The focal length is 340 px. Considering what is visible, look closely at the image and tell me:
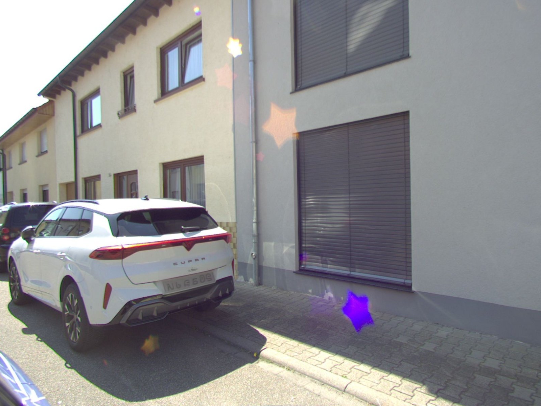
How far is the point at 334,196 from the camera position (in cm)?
508

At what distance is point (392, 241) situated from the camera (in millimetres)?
4454

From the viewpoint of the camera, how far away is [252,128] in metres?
5.95

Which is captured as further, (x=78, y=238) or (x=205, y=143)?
(x=205, y=143)

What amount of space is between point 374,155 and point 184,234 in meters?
2.70

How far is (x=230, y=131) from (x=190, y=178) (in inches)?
95.9

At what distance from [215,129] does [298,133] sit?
214cm

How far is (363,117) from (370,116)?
9 centimetres

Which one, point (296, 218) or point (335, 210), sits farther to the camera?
point (296, 218)

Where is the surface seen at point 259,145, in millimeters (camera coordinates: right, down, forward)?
(-193, -992, 6062)

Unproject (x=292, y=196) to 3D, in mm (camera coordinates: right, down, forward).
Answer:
(369, -103, 5504)

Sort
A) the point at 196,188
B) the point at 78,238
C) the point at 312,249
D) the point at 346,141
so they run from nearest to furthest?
the point at 78,238 → the point at 346,141 → the point at 312,249 → the point at 196,188

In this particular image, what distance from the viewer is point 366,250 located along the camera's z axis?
465 centimetres

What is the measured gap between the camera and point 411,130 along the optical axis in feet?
13.3

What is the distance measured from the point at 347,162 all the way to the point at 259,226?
1988 millimetres

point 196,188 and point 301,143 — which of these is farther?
point 196,188

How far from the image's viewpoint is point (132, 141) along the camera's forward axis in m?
9.71

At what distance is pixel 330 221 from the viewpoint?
16.6ft

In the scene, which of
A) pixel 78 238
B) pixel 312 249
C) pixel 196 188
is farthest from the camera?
pixel 196 188

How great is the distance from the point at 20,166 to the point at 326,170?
22214mm

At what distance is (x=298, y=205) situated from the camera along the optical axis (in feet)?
18.1

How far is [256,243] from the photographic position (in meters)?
5.98

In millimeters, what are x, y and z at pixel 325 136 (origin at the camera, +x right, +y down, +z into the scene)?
(850, -992, 5175)
